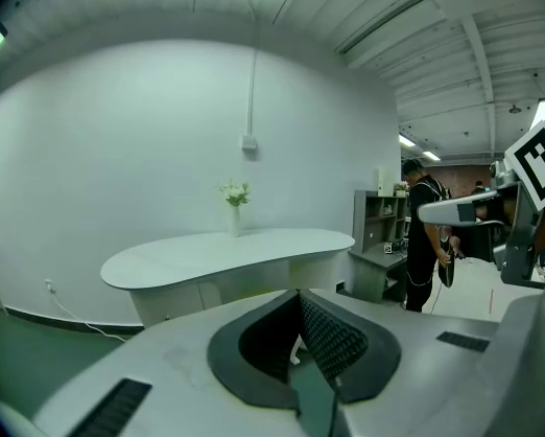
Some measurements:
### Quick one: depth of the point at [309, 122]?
~107.6 cm

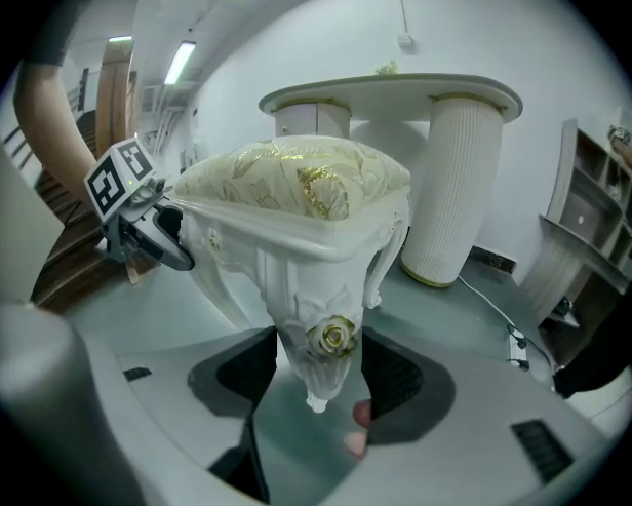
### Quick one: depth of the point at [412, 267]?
~59.7 cm

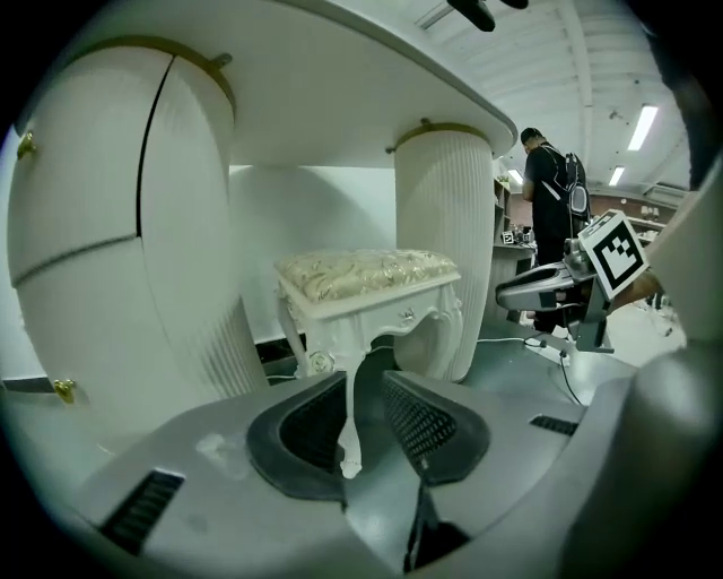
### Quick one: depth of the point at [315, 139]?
~35.3 cm

